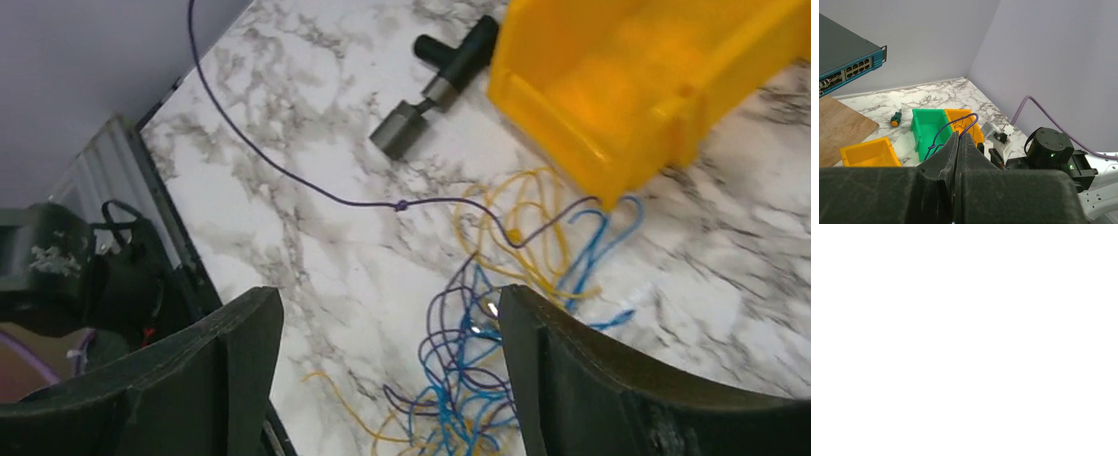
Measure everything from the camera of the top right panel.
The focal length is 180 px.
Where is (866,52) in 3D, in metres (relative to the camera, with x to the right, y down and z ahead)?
(-0.207, -0.123, 0.364)

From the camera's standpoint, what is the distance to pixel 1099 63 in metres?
0.658

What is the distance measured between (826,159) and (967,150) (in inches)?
21.95

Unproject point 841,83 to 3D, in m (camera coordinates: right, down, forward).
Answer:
(-0.239, -0.057, 0.336)

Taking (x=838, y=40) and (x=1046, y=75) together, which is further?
(x=1046, y=75)

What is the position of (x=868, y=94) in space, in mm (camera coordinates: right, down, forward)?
(-402, -79, 723)

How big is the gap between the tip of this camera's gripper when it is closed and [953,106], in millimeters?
722

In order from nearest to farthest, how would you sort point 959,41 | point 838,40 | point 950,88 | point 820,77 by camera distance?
point 820,77, point 838,40, point 959,41, point 950,88

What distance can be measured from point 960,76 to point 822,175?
42.44 inches

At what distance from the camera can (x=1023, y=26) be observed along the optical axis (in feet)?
2.680

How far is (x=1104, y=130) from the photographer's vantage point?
0.700 m

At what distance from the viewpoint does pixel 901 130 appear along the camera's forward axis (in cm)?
66.2

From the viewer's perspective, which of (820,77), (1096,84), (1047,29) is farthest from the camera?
(1047,29)

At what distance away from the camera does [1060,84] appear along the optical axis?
0.769m

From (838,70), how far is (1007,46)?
2.482 ft

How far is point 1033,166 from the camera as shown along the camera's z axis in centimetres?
35.6

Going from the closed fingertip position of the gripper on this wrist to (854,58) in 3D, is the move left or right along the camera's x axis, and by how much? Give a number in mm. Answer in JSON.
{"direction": "left", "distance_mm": 211}

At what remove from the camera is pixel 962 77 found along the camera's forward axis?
3.553 feet

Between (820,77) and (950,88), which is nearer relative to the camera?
(820,77)

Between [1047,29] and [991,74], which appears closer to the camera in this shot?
[1047,29]

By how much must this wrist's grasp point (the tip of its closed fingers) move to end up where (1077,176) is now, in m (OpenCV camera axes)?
(0.214, 0.101, 0.201)

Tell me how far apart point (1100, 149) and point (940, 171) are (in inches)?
33.58

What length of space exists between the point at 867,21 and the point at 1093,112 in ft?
2.832

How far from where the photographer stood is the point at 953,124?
0.765 metres

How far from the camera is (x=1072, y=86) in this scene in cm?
74.0

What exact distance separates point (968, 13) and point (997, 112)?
0.489 m

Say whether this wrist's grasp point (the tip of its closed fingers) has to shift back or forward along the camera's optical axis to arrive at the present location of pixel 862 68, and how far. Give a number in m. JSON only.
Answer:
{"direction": "forward", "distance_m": 0.216}
